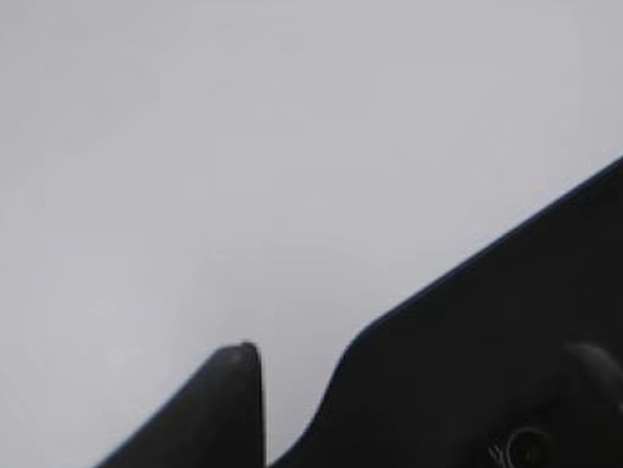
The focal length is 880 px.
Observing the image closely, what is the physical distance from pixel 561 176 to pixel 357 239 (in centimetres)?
10.1

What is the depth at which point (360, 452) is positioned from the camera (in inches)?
40.23

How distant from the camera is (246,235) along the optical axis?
39.2cm

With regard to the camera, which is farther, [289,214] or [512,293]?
[512,293]

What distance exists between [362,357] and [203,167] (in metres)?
0.11

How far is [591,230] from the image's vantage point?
3.626 ft

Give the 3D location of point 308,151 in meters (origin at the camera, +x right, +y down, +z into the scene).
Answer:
(-0.001, -0.038, 0.405)

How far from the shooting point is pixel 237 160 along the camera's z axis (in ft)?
1.32

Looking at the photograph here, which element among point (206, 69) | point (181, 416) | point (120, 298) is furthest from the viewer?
point (206, 69)

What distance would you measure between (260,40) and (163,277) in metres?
0.12

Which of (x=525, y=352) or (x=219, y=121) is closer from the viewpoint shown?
(x=219, y=121)

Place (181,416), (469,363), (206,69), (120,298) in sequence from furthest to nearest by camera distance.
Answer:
(469,363), (206,69), (120,298), (181,416)

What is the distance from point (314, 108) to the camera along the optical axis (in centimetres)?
41.2

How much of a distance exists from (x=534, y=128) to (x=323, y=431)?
170mm

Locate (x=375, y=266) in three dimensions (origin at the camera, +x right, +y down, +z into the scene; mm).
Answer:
(28, 14, 389)

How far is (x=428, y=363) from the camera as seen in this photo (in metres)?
1.05

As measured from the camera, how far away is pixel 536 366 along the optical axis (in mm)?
1055

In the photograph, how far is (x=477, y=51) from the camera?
0.42m

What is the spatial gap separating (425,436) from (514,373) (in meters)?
0.13

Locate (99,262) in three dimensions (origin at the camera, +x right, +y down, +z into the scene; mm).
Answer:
(-90, 12, 387)

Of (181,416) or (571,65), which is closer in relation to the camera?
(181,416)

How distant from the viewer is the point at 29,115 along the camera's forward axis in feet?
1.34

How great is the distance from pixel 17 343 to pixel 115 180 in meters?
0.08
